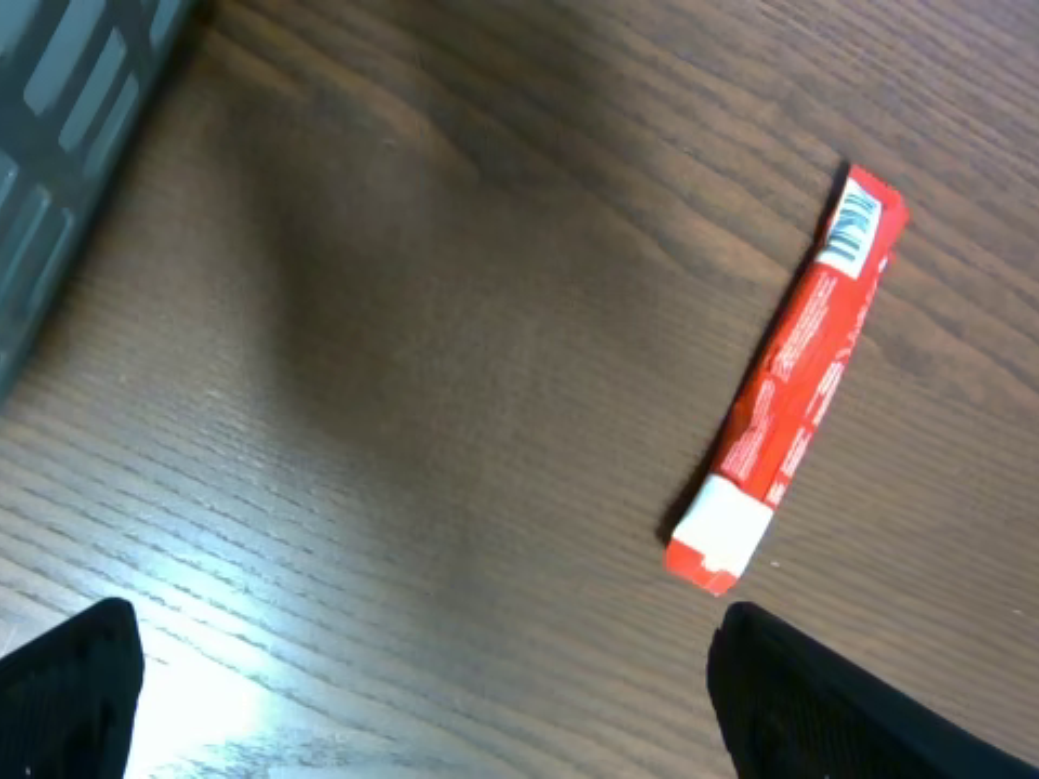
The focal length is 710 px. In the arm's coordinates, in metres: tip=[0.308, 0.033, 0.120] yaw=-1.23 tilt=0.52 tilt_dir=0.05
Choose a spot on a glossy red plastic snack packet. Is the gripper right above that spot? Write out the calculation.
Glossy red plastic snack packet: at (793, 381)
Going straight down, the gripper lands at: (348, 512)
Offset right in the picture: about 0.148 m
Offset up in the picture: about 0.044 m
Picture right, in the arm's axes = (cos(yaw), sin(yaw)) = (cos(-1.23), sin(-1.23)) = (0.334, -0.942)
Picture up, in the arm's axes = (-sin(yaw), cos(yaw)) = (0.942, 0.334)
Move = offset right * picture right + offset up * picture up = 0.148 * (0.334, -0.942) + 0.044 * (0.942, 0.334) = (0.091, -0.125) m
Target = tip + move = (0.308, 0.033) + (0.091, -0.125) = (0.399, -0.092) m
Length of the move = sqrt(0.091^2 + (-0.125)^2) = 0.155 m
Lined up (within 0.02 m)? 0.155 >= 0.02, so no
